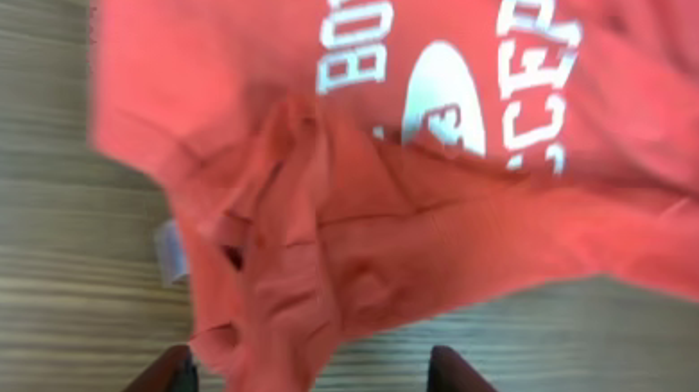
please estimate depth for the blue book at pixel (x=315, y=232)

There isn't a blue book in this view.

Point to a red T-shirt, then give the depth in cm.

(x=278, y=290), 28.6 centimeters

